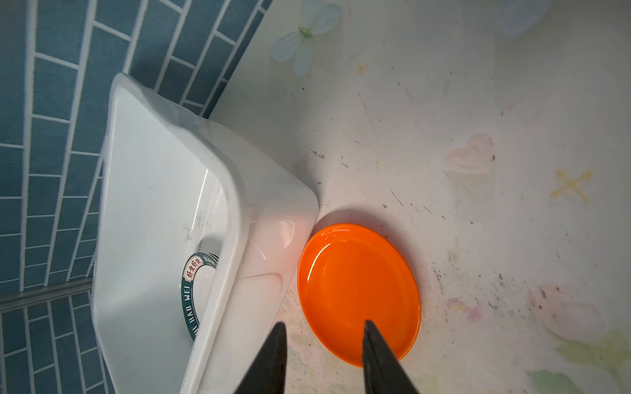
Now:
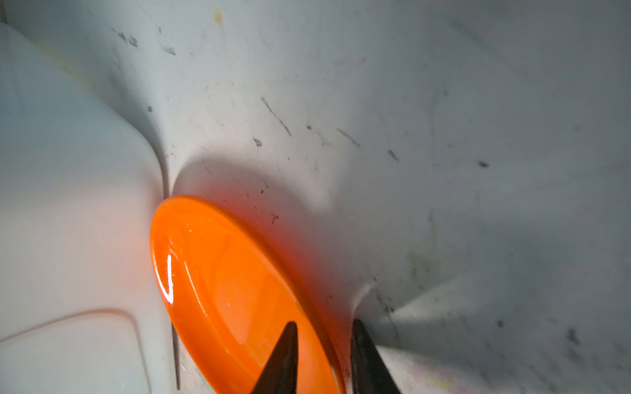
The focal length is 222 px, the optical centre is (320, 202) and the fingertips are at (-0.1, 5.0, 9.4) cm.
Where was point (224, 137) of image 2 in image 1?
[366, 201]
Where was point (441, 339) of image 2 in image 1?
[459, 286]
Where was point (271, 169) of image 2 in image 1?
[389, 217]
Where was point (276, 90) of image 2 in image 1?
[398, 190]
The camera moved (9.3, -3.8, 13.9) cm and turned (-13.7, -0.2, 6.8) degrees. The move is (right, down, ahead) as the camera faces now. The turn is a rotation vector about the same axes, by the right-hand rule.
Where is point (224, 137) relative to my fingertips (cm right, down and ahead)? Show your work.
Same point in image 1: (366, 201)
Lens distortion: small
Corrected for the turn = (366, 201) rotated by (13.7, 0.2, -6.8) degrees = (365, 141)
Disparity in x = 365 - 224 = 141 px
Pixels from centre = 365 - 320 = 45 px
Depth = (focal length · move right - pixels from centre · move ahead) / disparity = (222 · 9.3 - 45 · 13.9) / 141 = (2064.6 - 625.5) / 141 = 1439.1 / 141 = 10.2 cm
Right of the camera ≈ -4.4 cm
Down from the camera ≈ -2.8 cm
Offset = (right, down, depth) - fingertips = (-4.4, -2.8, 10.2) - (-0.1, 5.0, 9.4) = (-4.3, -7.8, 0.8) cm
Would closing now pinch that exact spot? no
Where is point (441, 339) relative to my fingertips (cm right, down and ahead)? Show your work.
Same point in image 1: (459, 286)
Lens distortion: small
Corrected for the turn = (459, 286) rotated by (13.7, 0.2, -6.8) degrees = (459, 214)
Disparity in y = 214 - 339 = -125 px
Pixels from centre = 214 - 202 = 12 px
Depth = (focal length · move down - pixels from centre · move ahead) / disparity = (222 · (-3.8) - 12 · 13.9) / (-125) = (-843.6 - 166.8) / (-125) = -1010.4 / (-125) = 8.1 cm
Right of the camera ≈ 4.4 cm
Down from the camera ≈ 4.7 cm
Offset = (right, down, depth) - fingertips = (4.4, 4.7, 8.1) - (-0.1, 5.0, 9.4) = (4.5, -0.3, -1.3) cm
Would closing now pinch that exact spot? maybe
